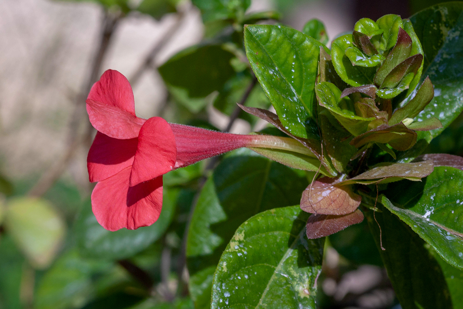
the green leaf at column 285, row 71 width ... 1.6 cm
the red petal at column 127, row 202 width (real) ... 1.8 cm
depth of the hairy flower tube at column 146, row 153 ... 11.3 cm
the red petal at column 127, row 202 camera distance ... 12.0 cm
